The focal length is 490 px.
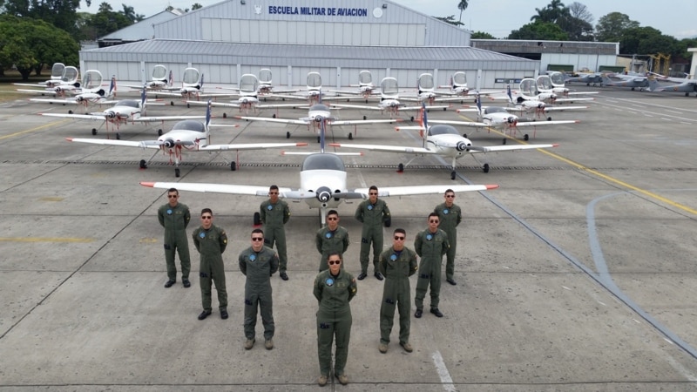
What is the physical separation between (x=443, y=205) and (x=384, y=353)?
3.41 metres

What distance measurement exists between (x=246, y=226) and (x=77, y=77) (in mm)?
35262

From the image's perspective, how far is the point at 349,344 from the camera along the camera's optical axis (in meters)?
7.26

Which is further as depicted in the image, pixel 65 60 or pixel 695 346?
pixel 65 60

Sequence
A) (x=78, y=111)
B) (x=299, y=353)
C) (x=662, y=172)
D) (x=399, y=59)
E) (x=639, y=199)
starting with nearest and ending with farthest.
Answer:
(x=299, y=353) → (x=639, y=199) → (x=662, y=172) → (x=78, y=111) → (x=399, y=59)

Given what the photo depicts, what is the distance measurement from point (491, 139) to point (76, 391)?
24392 millimetres

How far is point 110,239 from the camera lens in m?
11.3

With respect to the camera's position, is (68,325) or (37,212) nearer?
(68,325)

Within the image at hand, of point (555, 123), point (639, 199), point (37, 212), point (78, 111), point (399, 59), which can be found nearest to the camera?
point (37, 212)

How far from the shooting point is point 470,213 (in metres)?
13.9

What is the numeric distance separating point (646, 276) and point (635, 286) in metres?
0.68

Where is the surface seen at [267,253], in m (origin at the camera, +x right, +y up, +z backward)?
(-1.16, -0.83, -6.97)

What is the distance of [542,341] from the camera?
7.45 m

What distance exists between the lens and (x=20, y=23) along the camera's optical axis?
63.5 m

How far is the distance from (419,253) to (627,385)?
3.33m

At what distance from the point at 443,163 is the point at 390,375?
15032 millimetres

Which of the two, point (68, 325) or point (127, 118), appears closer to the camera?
point (68, 325)

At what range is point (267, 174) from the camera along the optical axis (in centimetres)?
1798

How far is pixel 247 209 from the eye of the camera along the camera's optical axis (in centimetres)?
1380

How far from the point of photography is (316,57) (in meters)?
54.0

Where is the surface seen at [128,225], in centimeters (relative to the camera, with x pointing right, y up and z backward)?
(-555, -74, -1231)

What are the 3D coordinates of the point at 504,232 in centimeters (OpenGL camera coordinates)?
(395, -91, -1234)

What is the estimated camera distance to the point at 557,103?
45.6 m
